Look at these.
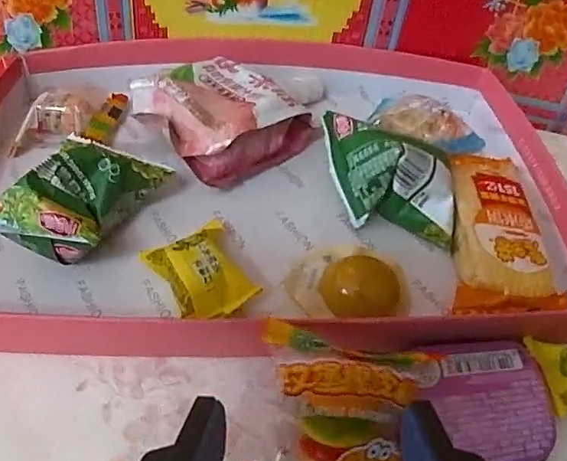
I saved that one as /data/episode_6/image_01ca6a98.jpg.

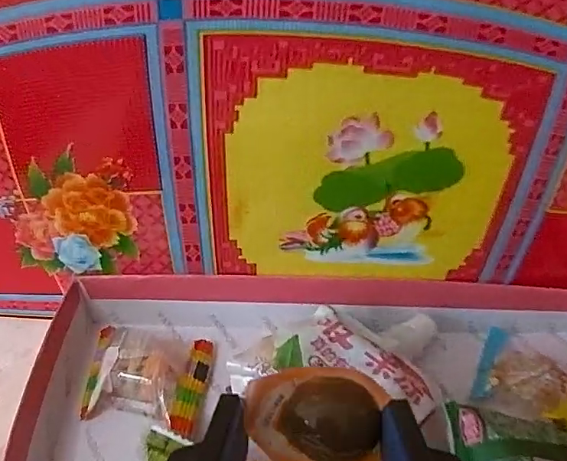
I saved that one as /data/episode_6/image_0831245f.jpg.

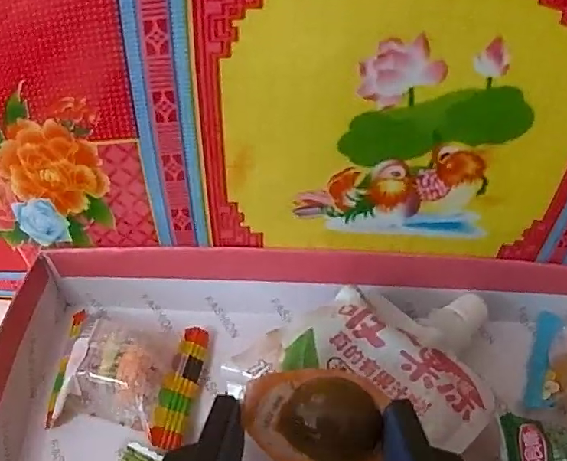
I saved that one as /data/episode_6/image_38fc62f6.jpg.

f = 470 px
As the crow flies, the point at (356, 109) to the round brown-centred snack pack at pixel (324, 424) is 3.4 in.
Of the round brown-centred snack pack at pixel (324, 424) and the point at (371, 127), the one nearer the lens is the round brown-centred snack pack at pixel (324, 424).
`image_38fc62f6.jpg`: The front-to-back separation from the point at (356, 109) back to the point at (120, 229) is 1.3 in.
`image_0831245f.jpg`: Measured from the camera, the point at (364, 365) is 7.1 in away.
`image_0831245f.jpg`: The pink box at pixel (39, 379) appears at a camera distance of 6.7 in.
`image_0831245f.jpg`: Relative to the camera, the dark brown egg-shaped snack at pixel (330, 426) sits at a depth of 4.2 in.
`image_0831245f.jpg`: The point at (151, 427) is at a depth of 6.6 in.
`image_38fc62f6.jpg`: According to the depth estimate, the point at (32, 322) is 6.2 in from the camera.
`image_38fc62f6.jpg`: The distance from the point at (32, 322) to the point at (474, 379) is 6.4 in.
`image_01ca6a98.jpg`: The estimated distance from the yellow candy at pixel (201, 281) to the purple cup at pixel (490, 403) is 4.0 in.
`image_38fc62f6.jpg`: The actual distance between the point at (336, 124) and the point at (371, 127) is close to 0.4 in.
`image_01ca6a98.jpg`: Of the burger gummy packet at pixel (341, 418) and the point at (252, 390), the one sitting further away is the point at (252, 390).
